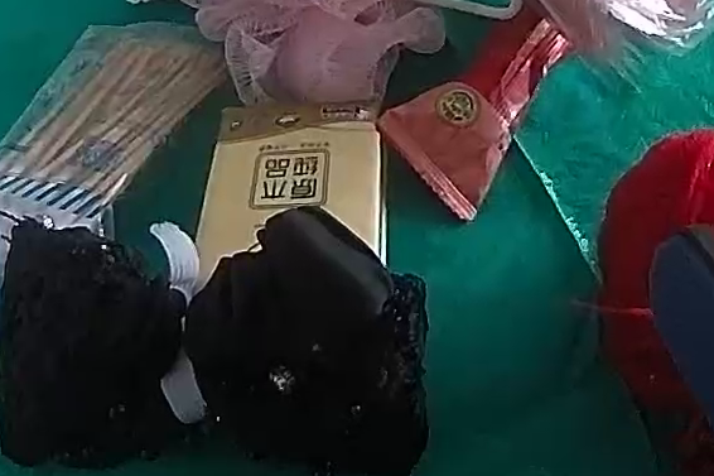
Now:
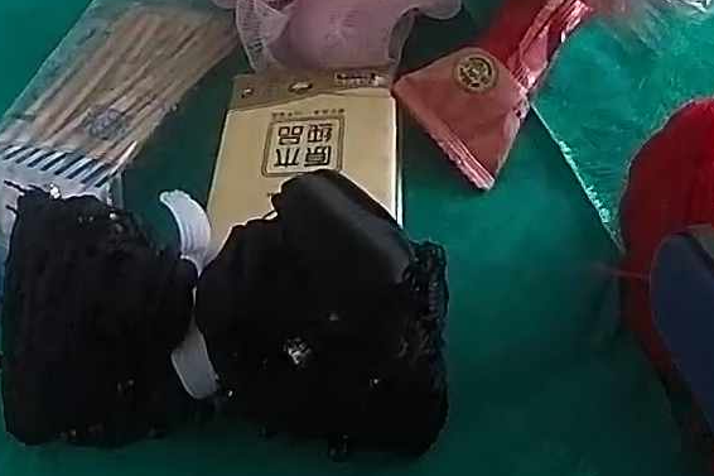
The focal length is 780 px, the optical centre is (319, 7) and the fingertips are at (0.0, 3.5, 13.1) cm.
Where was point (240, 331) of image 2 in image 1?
[228, 359]
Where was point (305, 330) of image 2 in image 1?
[290, 359]
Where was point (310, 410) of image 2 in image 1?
[295, 436]
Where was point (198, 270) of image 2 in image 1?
[187, 300]
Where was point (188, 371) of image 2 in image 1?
[178, 397]
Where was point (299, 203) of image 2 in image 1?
[283, 239]
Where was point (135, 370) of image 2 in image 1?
[126, 396]
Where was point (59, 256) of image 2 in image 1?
[53, 285]
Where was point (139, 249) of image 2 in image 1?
[130, 279]
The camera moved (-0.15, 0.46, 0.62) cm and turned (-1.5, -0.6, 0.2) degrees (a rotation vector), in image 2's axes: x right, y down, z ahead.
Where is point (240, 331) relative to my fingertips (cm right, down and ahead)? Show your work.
Match in image 1: (228, 359)
Lens distortion: too large to triangulate
Depth by eye ~ 16.3 cm
Right of the camera ~ -1.8 cm
Down from the camera ~ 7.2 cm
Offset = (right, down, depth) - fingertips = (-1.8, 7.2, 16.3) - (0.0, 3.5, 13.1) = (-1.8, 3.7, 3.2) cm
Between the fingers? no
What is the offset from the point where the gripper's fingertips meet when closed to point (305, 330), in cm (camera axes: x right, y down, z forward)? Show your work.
Match in image 1: (290, 359)
Lens distortion: too large to triangulate
Depth by eye ~ 15.8 cm
Right of the camera ~ -0.3 cm
Down from the camera ~ 6.9 cm
Offset = (right, down, depth) - fingertips = (-0.3, 6.9, 15.8) - (0.0, 3.5, 13.1) = (-0.3, 3.4, 2.7) cm
Between the fingers? no
